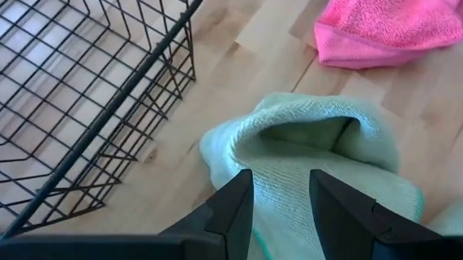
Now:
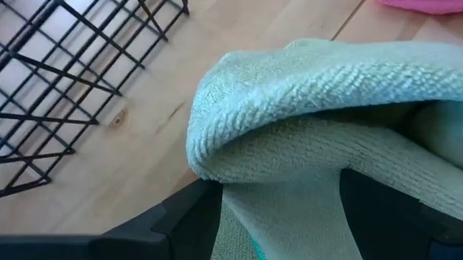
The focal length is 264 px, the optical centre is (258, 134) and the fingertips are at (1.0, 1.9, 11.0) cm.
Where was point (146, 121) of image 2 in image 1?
[171, 156]
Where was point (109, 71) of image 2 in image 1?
[142, 123]
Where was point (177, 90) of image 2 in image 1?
[192, 132]
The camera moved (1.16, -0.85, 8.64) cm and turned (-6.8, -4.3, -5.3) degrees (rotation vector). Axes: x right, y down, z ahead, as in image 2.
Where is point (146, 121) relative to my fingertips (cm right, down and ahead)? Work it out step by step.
Same point in image 1: (171, 156)
Lens distortion: small
Corrected for the turn = (171, 156) rotated by (6.8, 4.3, 5.3) degrees = (192, 117)
Parallax in x = 192 − 146 = 46 px
Pixels from centre = 192 − 258 = -66 px
Depth = (focal length × move right − pixels from centre × move ahead) ÷ parallax = (264 × 1.16 − (-66) × 8.64) ÷ 46 = (306.24 − (-570.24)) ÷ 46 = 876.48 ÷ 46 = 19.1 cm
Right of the camera = (x − centre x) × depth ÷ focal length = (146 − 258) × 19.1 ÷ 264 = -8.1 cm
Down from the camera = (y − centre y) × depth ÷ focal length = (121 − 134) × 19.1 ÷ 264 = -0.9 cm
From the fingertips = (right, down, depth) − fingertips = (-8.1, -0.9, 19.1) − (1.0, 1.9, 11.0) = (-9.1, -2.8, 8.1) cm
Would the fingertips close on that exact spot? no
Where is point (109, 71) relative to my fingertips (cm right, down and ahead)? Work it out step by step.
Same point in image 1: (142, 123)
Lens distortion: small
Corrected for the turn = (142, 123) rotated by (6.8, 4.3, 5.3) degrees = (166, 82)
Parallax in x = 166 − 109 = 57 px
Pixels from centre = 166 − 258 = -92 px
Depth = (focal length × move right − pixels from centre × move ahead) ÷ parallax = (264 × 1.16 − (-92) × 8.64) ÷ 57 = (306.24 − (-794.88)) ÷ 57 = 1101.12 ÷ 57 = 19.3 cm
Right of the camera = (x − centre x) × depth ÷ focal length = (109 − 258) × 19.3 ÷ 264 = -10.9 cm
Down from the camera = (y − centre y) × depth ÷ focal length = (71 − 134) × 19.3 ÷ 264 = -4.6 cm
From the fingertips = (right, down, depth) − fingertips = (-10.9, -4.6, 19.3) − (1.0, 1.9, 11.0) = (-11.9, -6.5, 8.3) cm
Would the fingertips close on that exact spot? no
